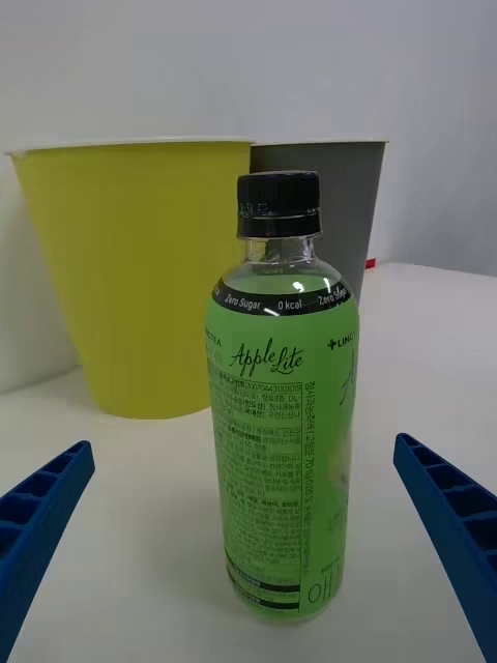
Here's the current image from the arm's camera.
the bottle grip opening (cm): 6
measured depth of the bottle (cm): 15
